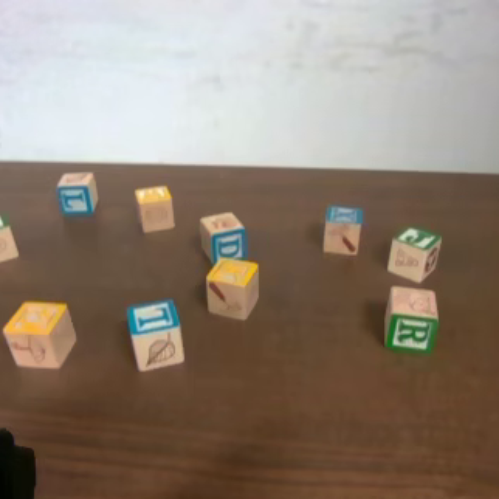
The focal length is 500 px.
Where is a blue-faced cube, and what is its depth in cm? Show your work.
Position in the image: (223, 231)
Edge pixels: (202, 240), (245, 234)
Span in the image = √((245 - 202)² + (240 - 234)²) = 43 px
Physical span ≈ 3.7 cm
Depth = focal length · physical span / span in the image = 500 · 3.7 / 43 = 43.0 cm
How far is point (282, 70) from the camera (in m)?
0.545
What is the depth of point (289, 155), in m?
0.599
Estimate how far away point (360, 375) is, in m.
0.320
